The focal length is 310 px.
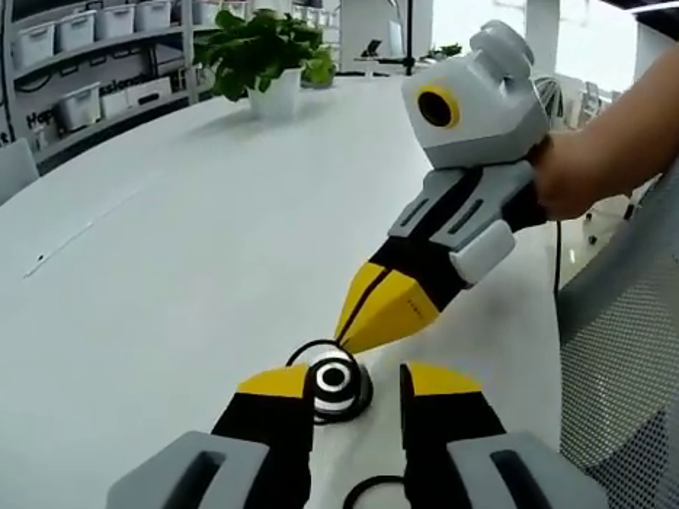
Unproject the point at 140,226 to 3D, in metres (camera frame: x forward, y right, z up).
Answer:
(0.344, -0.264, 0.030)

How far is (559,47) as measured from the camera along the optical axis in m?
3.170

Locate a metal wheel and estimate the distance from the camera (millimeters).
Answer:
[335, 389], 161 millimeters

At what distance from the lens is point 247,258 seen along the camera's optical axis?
0.288 metres

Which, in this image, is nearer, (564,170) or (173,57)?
(564,170)

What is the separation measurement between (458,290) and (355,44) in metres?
5.464

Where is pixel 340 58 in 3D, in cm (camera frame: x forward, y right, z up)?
(429.9, -4.6, 316.7)

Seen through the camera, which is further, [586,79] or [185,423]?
[586,79]

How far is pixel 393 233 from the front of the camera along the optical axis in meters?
0.181

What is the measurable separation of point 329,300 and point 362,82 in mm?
1320

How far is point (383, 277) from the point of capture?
15.5 cm

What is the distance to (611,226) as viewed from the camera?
1536 mm

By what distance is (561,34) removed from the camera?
3012 millimetres

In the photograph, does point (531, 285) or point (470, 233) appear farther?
point (531, 285)

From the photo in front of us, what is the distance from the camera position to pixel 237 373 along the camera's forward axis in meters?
0.192

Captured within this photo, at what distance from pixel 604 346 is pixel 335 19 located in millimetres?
4823

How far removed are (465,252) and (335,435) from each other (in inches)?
4.95

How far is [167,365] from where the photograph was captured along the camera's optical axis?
193 millimetres
